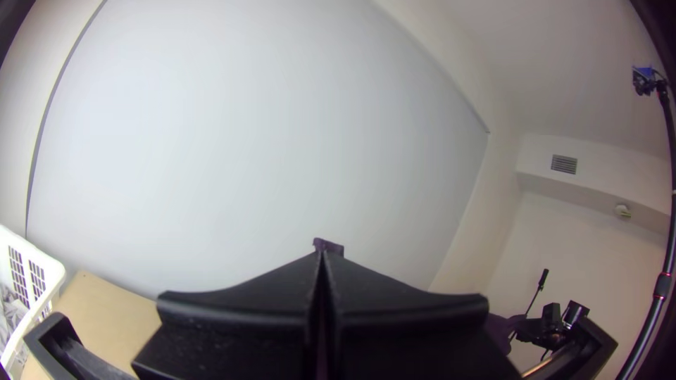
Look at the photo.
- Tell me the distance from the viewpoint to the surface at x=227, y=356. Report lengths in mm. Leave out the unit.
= 34
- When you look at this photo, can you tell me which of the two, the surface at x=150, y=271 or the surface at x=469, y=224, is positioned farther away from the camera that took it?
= surface at x=469, y=224
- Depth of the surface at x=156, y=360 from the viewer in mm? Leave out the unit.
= 28
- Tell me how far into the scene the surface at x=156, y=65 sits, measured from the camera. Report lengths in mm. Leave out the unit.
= 524
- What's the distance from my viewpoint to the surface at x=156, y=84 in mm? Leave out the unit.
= 537
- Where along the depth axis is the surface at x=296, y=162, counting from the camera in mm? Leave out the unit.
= 752
